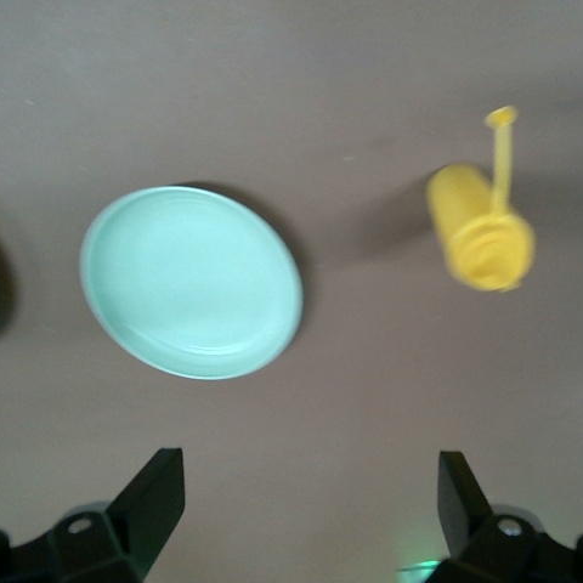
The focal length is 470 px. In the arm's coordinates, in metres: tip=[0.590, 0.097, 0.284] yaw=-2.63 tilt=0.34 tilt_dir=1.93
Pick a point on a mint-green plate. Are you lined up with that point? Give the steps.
Mint-green plate: pixel (191, 282)
Where the gripper would land: (346, 222)
Offset right in the image ≈ -0.150 m
Offset up in the image ≈ -0.059 m
Image right, in the arm's axes = (cos(yaw), sin(yaw)) = (cos(-2.63), sin(-2.63)) = (-0.872, -0.490)
Image up, in the arm's axes = (-sin(yaw), cos(yaw)) = (0.490, -0.872)
Move = offset right * image right + offset up * image up = -0.150 * (-0.872, -0.490) + (-0.059) * (0.490, -0.872) = (0.102, 0.125) m
Goal = tip + move = (0.590, 0.097) + (0.102, 0.125) = (0.692, 0.222) m
Length of the move = sqrt(0.102^2 + 0.125^2) = 0.161 m
Lined up (within 0.02 m)? 0.161 >= 0.02, so no
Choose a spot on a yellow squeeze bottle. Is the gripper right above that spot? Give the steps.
Yellow squeeze bottle: pixel (487, 242)
Where the gripper would land: (346, 222)
Offset right in the image ≈ 0.087 m
Offset up in the image ≈ 0.034 m, ignoring height (the point only appears below the landing spot because of the viewpoint)
Image right, in the arm's axes = (cos(yaw), sin(yaw)) = (cos(-2.63), sin(-2.63)) = (-0.872, -0.490)
Image up, in the arm's axes = (-sin(yaw), cos(yaw)) = (0.490, -0.872)
Move = offset right * image right + offset up * image up = 0.087 * (-0.872, -0.490) + 0.034 * (0.490, -0.872) = (-0.059, -0.072) m
Goal = tip + move = (0.590, 0.097) + (-0.059, -0.072) = (0.531, 0.025) m
Length of the move = sqrt((-0.059)^2 + (-0.072)^2) = 0.093 m
Lined up (within 0.02 m)? 0.093 >= 0.02, so no
